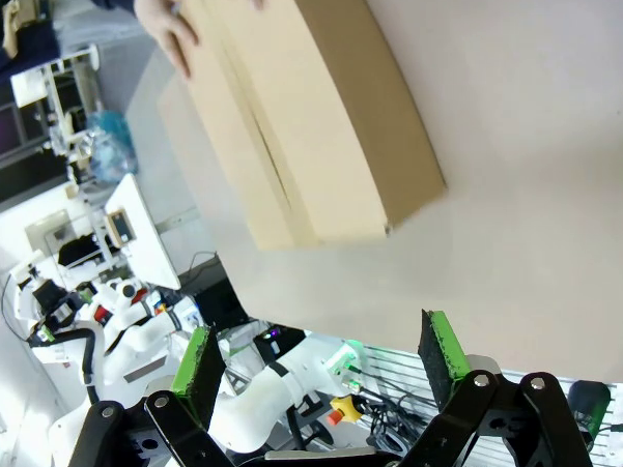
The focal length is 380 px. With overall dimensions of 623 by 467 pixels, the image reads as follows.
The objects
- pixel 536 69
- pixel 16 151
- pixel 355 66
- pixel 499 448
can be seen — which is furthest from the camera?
pixel 16 151

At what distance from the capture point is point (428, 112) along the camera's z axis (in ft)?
1.16

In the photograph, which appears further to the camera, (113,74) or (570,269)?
(113,74)

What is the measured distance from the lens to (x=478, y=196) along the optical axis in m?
0.35

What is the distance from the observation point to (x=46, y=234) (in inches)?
187.57

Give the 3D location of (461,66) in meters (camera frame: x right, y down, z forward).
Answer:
(0.138, -0.153, 0.305)

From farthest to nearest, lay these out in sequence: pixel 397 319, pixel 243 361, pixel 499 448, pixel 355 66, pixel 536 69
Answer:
pixel 243 361
pixel 499 448
pixel 397 319
pixel 355 66
pixel 536 69

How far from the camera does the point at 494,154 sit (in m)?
0.32

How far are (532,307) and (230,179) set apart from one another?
407 millimetres

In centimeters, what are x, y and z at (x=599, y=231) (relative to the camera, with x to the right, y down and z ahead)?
(25.1, -0.3, 26.2)

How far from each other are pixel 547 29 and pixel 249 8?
0.904 feet

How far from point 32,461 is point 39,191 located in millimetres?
3973

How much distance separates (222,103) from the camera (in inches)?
17.20

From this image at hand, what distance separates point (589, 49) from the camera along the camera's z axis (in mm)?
210

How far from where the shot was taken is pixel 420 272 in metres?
0.45

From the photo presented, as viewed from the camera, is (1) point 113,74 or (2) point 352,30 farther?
(1) point 113,74

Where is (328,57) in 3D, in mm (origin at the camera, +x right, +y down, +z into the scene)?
(15, -150, 299)

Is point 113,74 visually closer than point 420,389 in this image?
No

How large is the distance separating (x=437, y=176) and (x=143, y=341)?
1.72 metres

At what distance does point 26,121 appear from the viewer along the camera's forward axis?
436.2 centimetres

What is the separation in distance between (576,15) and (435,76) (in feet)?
0.51

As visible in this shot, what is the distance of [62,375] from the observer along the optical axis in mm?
4455

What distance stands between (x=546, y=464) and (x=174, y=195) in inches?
134.09
